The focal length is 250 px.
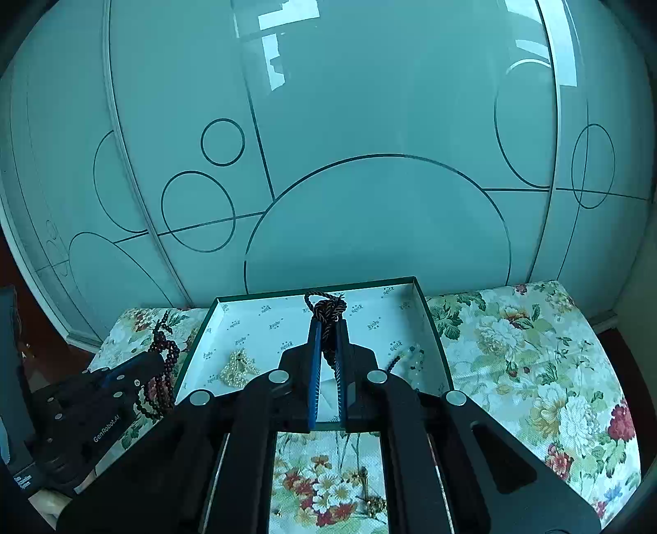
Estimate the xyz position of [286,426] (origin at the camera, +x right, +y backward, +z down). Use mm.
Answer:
(-13, -66, 50)

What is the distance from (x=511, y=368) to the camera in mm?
241

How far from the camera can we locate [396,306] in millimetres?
372

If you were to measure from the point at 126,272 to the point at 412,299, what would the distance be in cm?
62.9

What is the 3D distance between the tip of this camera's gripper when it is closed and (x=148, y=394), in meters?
0.172

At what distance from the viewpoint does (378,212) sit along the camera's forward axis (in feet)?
1.166

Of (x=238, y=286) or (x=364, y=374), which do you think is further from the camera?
(x=238, y=286)

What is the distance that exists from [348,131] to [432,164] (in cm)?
12.3

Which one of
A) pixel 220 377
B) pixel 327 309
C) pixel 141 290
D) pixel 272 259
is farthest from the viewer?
pixel 141 290

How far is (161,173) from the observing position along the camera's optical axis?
1.093ft

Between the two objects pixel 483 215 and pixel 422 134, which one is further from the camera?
pixel 483 215

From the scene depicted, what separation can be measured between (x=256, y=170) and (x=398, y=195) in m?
0.203

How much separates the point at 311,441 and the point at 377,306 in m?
0.222

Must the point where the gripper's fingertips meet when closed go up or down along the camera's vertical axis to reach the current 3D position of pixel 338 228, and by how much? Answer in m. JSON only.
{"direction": "up", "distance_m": 0.091}

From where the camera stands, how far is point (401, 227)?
365mm

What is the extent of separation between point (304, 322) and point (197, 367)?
179 millimetres

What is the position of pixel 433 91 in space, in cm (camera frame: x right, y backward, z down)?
(13.5, -25.0, -22.3)

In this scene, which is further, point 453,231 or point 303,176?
point 453,231

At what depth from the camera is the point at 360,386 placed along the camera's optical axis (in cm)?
7.7

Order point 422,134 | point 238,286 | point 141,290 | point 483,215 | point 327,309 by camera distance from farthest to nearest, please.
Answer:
1. point 141,290
2. point 238,286
3. point 483,215
4. point 422,134
5. point 327,309

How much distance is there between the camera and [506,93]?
22.8 centimetres

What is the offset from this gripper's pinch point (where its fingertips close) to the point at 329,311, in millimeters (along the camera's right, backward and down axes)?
(0, -3, -12)

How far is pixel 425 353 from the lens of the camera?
28.9 centimetres

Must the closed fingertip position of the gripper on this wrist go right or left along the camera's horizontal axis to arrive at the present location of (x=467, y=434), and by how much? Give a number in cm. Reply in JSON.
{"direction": "right", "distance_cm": 3.6}

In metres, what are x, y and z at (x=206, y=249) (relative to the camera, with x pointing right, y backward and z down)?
(-0.218, -0.415, -0.027)

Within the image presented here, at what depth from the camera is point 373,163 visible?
0.316 metres

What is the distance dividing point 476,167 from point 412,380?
0.300 meters
